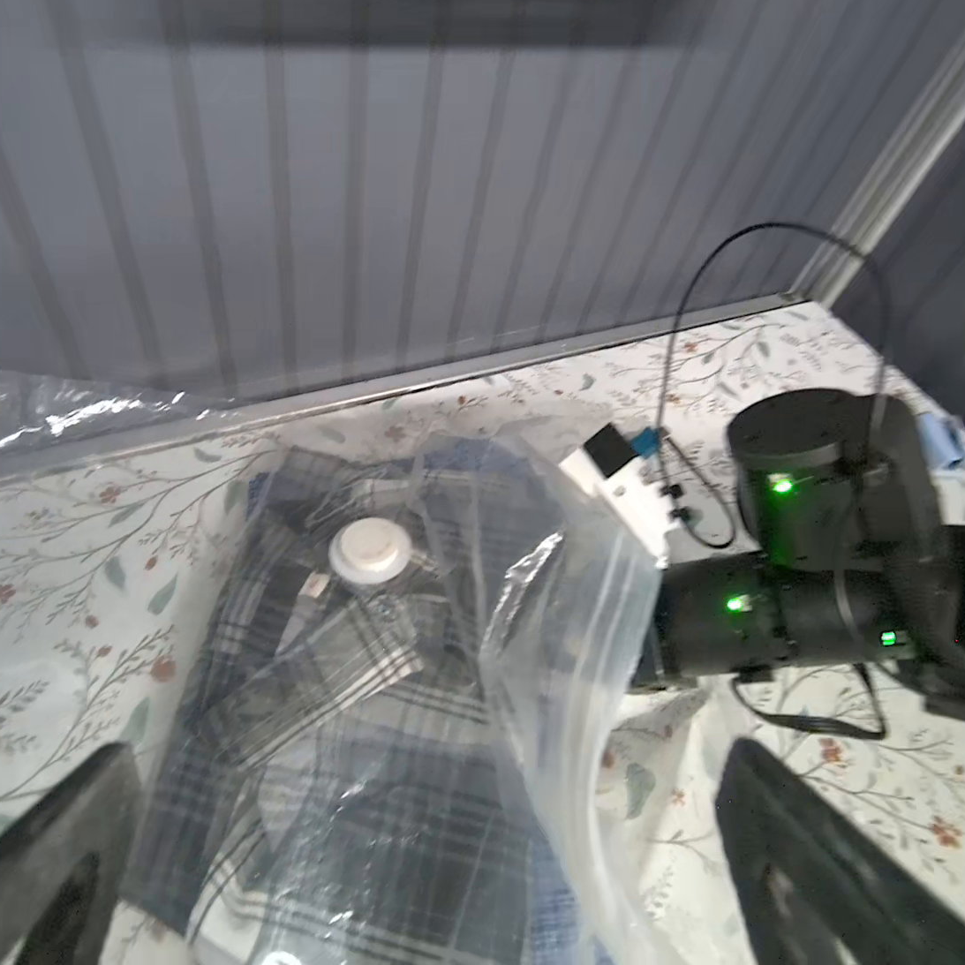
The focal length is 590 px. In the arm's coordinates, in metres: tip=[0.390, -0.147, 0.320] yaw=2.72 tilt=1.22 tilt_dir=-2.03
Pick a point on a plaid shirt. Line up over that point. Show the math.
Plaid shirt: pixel (381, 878)
Where the gripper would land: (366, 936)
Error right in the image: about 0.006 m
Error up in the image: about 0.021 m
Image right, in the arm's axes = (cos(yaw), sin(yaw)) = (cos(2.72), sin(2.72)) = (-0.912, 0.409)
Image up, in the arm's axes = (-sin(yaw), cos(yaw)) = (-0.409, -0.912)
Move = error right * image right + error up * image up = 0.006 * (-0.912, 0.409) + 0.021 * (-0.409, -0.912) = (-0.014, -0.017) m
Goal = tip + move = (0.390, -0.147) + (-0.014, -0.017) = (0.376, -0.164) m
Length of the move = sqrt((-0.014)^2 + (-0.017)^2) = 0.022 m
Lined up to begin with (within 0.02 m)? 0.022 >= 0.02, so no
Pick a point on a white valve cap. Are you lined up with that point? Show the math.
White valve cap: pixel (369, 547)
Where the gripper would land: (366, 936)
Error right in the image: about -0.011 m
Error up in the image: about 0.184 m
Image right, in the arm's axes = (cos(yaw), sin(yaw)) = (cos(2.72), sin(2.72)) = (-0.912, 0.409)
Image up, in the arm's axes = (-sin(yaw), cos(yaw)) = (-0.409, -0.912)
Move = error right * image right + error up * image up = -0.011 * (-0.912, 0.409) + 0.184 * (-0.409, -0.912) = (-0.065, -0.172) m
Goal = tip + move = (0.390, -0.147) + (-0.065, -0.172) = (0.325, -0.319) m
Length of the move = sqrt((-0.065)^2 + (-0.172)^2) = 0.184 m
Lined up (within 0.02 m)? 0.184 >= 0.02, so no
